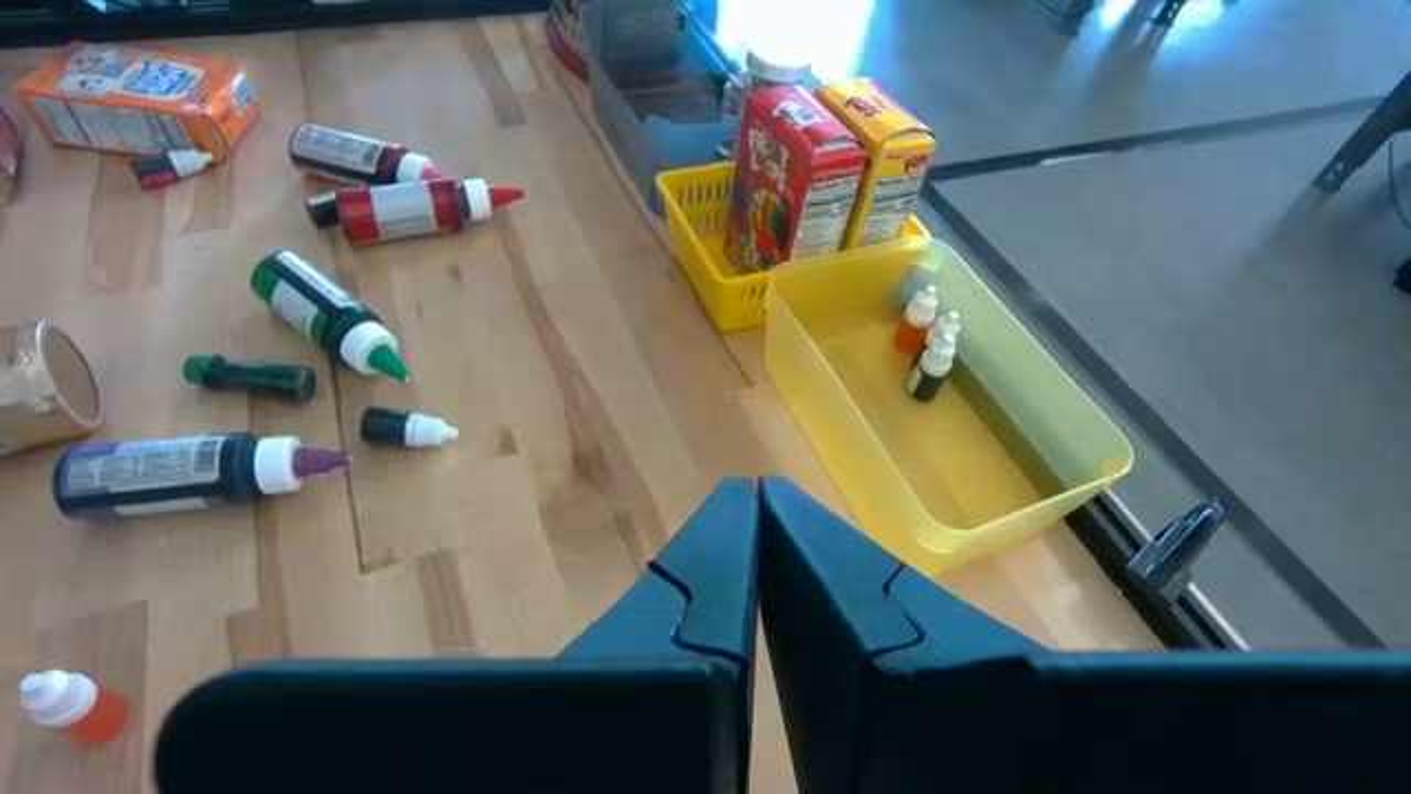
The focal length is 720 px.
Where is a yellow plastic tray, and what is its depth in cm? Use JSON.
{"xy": [962, 470], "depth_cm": 41.1}
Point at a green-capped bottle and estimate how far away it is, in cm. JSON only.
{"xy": [300, 294], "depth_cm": 40.1}
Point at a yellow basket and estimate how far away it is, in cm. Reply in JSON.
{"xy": [693, 188], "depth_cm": 48.1}
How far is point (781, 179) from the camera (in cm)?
41.3
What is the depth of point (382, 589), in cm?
33.2
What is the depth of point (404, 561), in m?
0.343
